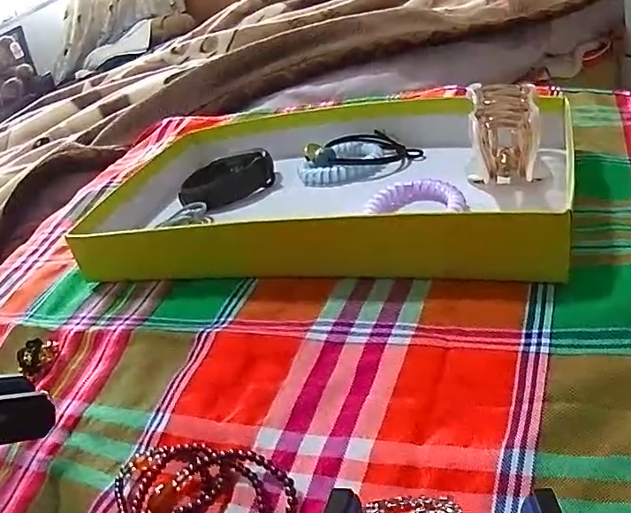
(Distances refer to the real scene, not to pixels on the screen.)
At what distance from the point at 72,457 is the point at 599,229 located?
25.8 centimetres

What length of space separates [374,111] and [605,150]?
0.152 metres

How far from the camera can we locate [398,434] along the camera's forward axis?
6.58 inches

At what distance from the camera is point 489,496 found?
139 millimetres

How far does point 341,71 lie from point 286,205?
1.395ft

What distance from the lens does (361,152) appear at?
35.9 centimetres

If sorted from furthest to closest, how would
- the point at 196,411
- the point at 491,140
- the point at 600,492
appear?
the point at 491,140 → the point at 196,411 → the point at 600,492

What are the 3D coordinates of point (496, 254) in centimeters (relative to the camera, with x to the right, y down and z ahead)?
(7.2, -0.2, 21.0)

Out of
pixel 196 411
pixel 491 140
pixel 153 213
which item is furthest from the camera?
pixel 153 213

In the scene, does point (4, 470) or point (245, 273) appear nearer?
point (4, 470)

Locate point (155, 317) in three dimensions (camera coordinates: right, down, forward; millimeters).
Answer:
(-81, 27, 267)

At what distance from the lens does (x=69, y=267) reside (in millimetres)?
356

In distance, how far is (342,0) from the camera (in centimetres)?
119.2

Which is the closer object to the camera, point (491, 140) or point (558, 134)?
point (491, 140)

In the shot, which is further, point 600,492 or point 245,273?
point 245,273

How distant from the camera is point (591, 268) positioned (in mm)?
209

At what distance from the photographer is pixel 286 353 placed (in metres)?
0.215

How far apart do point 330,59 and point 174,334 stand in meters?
0.531

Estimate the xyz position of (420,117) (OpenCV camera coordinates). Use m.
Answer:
(0.064, -0.092, 0.345)

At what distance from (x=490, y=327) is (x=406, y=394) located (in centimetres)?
4.4

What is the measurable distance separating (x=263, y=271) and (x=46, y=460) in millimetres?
134

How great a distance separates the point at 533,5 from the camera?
0.769 metres

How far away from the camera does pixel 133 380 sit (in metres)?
0.230
